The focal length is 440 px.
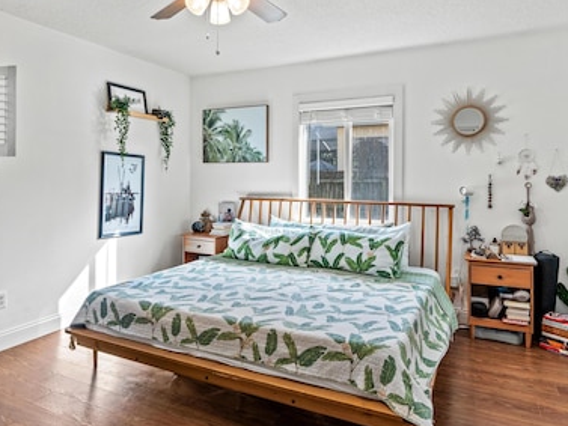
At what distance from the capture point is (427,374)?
234 cm

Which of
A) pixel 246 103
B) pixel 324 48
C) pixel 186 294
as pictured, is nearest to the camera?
pixel 186 294

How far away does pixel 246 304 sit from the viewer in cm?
264

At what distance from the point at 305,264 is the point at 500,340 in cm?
165

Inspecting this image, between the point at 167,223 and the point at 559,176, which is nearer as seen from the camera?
the point at 559,176

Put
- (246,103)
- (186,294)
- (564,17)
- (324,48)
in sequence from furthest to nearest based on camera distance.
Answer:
(246,103) > (324,48) > (564,17) > (186,294)

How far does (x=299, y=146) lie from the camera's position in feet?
15.3

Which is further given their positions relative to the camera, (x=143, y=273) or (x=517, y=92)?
(x=143, y=273)

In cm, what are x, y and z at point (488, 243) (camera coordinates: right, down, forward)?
(171, 23, 402)

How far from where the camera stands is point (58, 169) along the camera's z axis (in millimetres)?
3525

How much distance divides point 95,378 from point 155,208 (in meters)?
2.21

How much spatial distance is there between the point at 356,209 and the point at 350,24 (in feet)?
5.83

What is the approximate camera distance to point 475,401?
282 cm

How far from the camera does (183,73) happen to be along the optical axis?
4.94m

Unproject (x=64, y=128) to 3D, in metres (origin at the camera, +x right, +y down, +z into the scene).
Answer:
(-1.90, -0.73, 3.54)

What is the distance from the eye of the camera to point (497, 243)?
399cm

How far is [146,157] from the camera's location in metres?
4.51

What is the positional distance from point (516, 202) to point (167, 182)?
11.1 ft

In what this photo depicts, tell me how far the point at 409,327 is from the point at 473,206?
6.81 feet

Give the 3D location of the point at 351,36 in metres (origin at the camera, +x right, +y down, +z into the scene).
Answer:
(0.56, -1.51, 3.72)

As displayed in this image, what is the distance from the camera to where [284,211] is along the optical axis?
15.5ft

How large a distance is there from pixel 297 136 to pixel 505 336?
2532 millimetres

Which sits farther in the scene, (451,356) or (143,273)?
(143,273)
